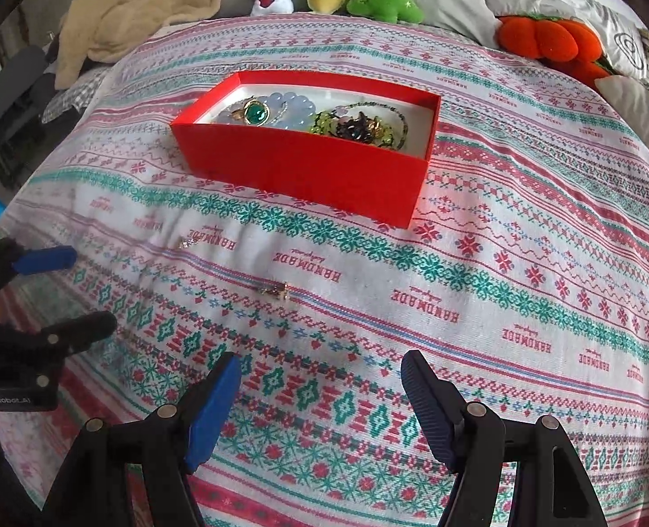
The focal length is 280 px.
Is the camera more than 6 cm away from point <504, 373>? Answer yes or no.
Yes.
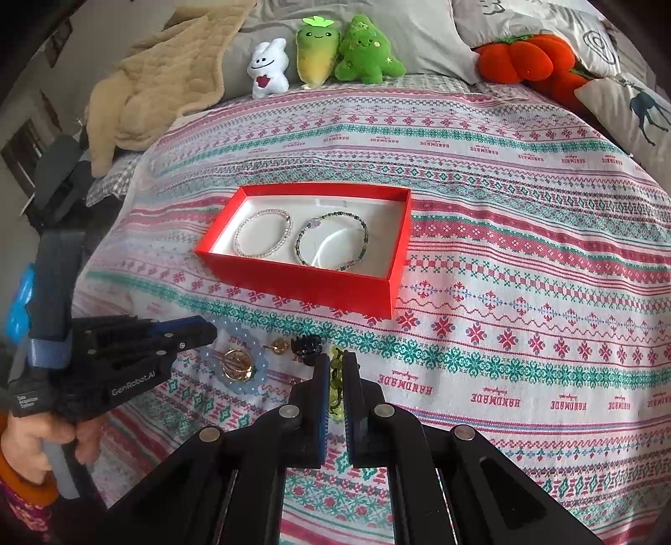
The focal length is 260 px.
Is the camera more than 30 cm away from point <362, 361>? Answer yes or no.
No.
